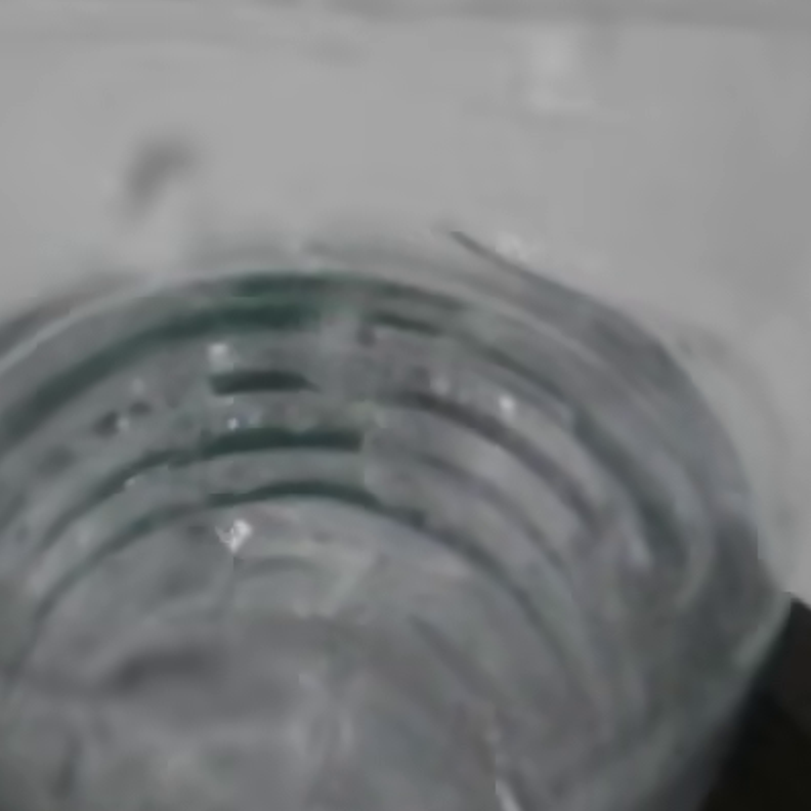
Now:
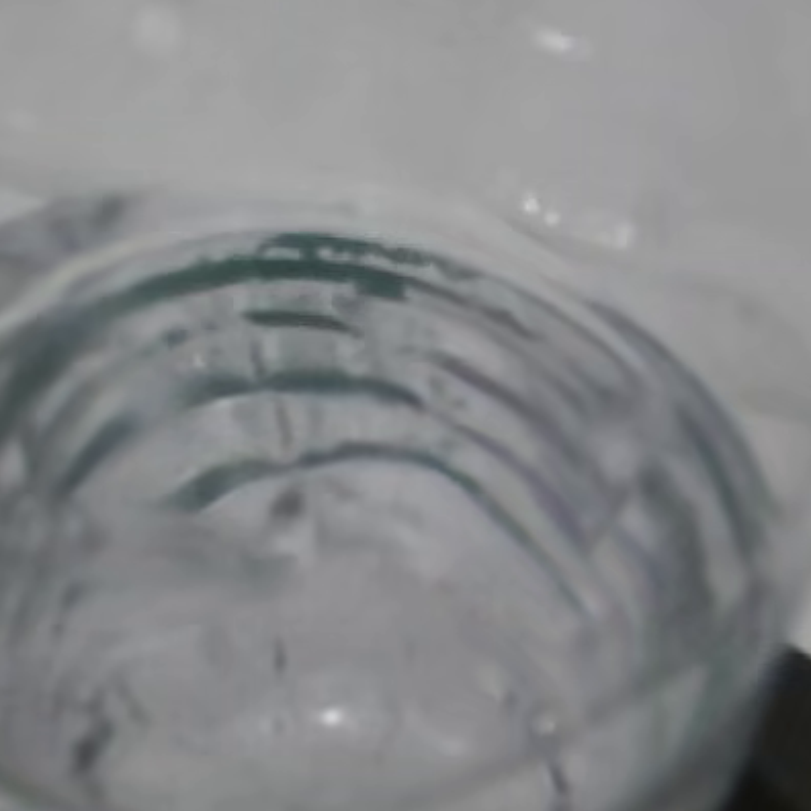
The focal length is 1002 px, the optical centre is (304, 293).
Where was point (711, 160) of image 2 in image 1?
out of view
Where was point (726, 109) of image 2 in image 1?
out of view
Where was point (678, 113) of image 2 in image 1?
out of view
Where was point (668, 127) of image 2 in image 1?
out of view
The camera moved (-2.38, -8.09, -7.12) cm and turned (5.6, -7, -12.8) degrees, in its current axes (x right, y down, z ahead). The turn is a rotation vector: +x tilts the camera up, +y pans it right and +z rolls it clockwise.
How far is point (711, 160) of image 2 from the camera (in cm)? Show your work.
Same point in image 1: out of view, so can't triangulate
Depth by eye ≈ 38.9 cm
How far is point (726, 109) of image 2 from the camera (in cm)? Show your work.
Same point in image 1: out of view, so can't triangulate
Depth by eye ≈ 38.2 cm
